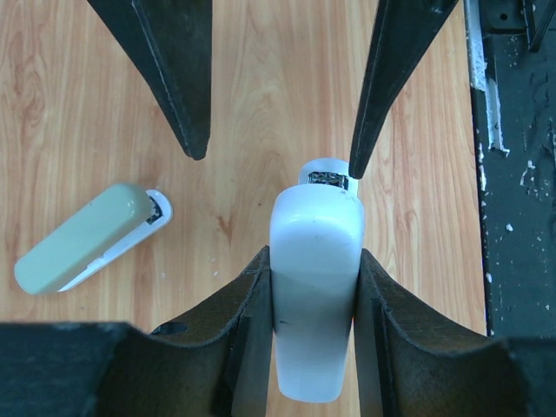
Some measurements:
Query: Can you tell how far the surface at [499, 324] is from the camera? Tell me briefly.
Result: Somewhere near 27.3 cm.
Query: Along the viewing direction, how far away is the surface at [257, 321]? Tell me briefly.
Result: The surface at [257, 321] sits about 8.9 cm away.
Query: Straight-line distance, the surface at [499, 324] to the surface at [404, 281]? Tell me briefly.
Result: My estimate is 8.1 cm.
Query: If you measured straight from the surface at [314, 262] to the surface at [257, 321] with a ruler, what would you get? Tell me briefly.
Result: Close to 2.8 cm.
